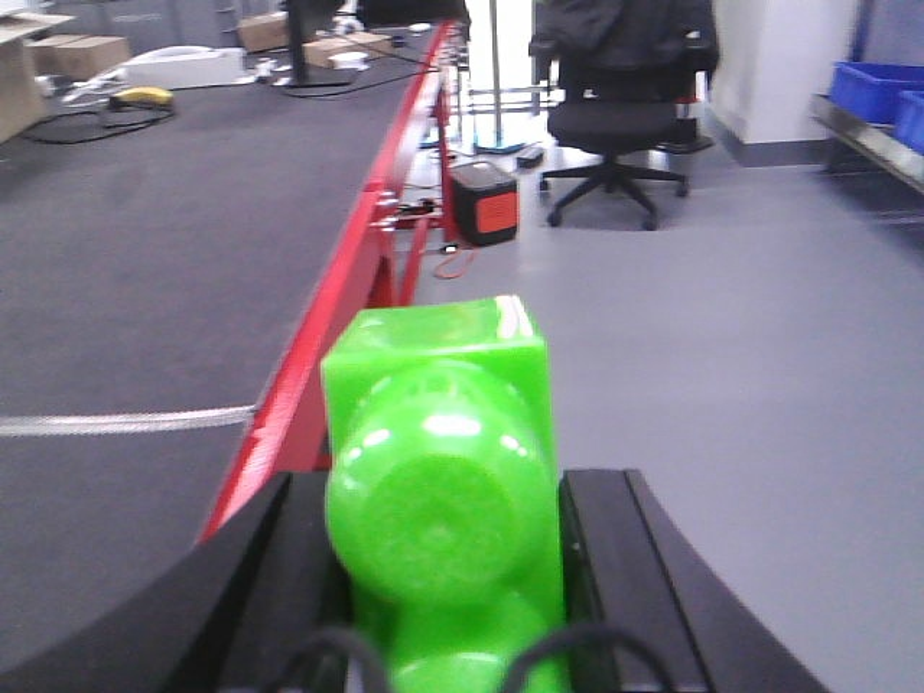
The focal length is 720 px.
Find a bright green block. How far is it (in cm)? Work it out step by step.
Location: (443, 506)
Edges: (327, 502), (555, 491)
Span in the image = sqrt((555 - 327)**2 + (502 - 491)**2) = 228 px
Actual span ~ 3.0 cm
Distance from the camera = focal length * actual span / span in the image = 720 * 3.0 / 228 = 9.5 cm
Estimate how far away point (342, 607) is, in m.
0.098
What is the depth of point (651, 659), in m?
0.074
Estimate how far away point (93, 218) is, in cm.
127.0
